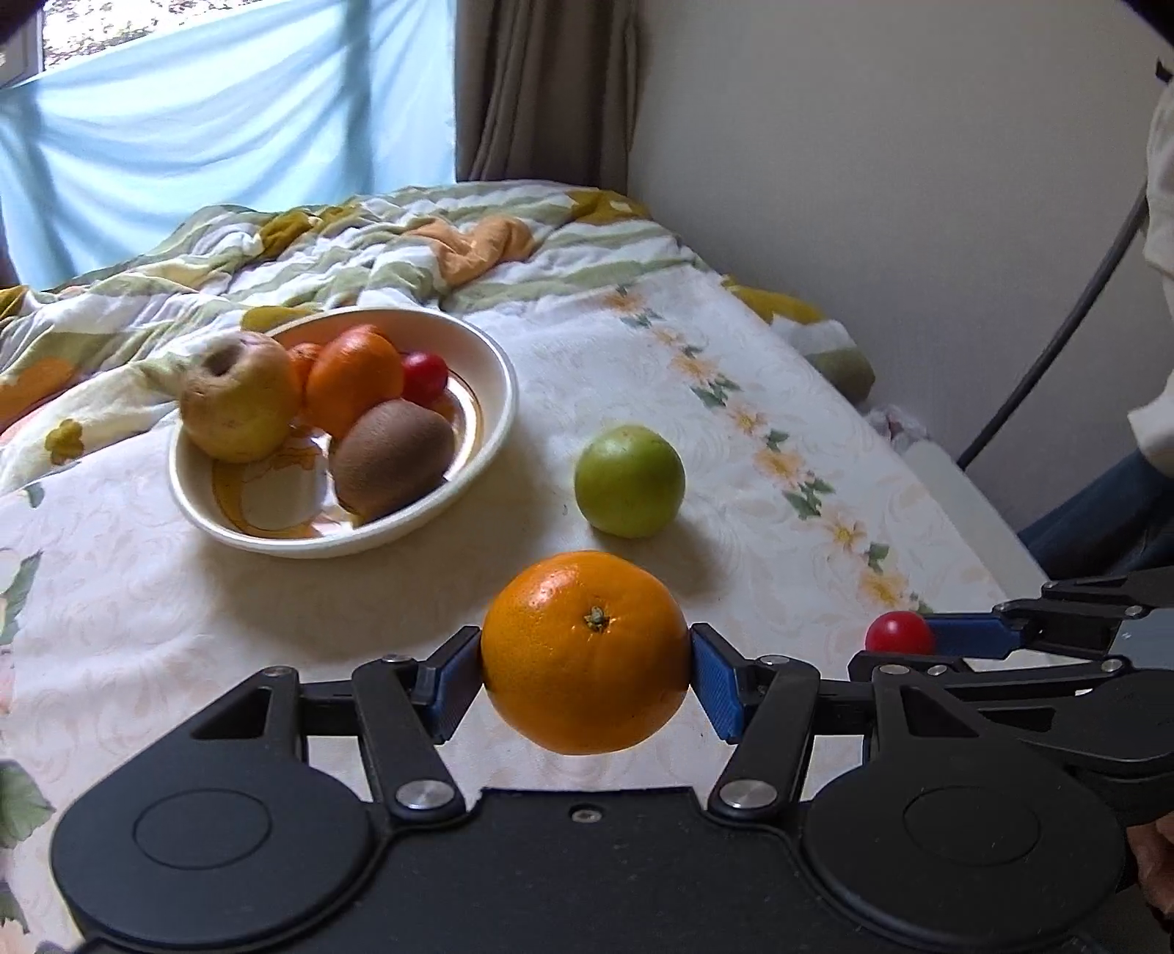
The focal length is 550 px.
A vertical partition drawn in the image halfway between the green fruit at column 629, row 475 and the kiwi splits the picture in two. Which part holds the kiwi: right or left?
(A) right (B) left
(B) left

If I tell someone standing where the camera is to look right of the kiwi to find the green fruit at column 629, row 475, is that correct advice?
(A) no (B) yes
(B) yes

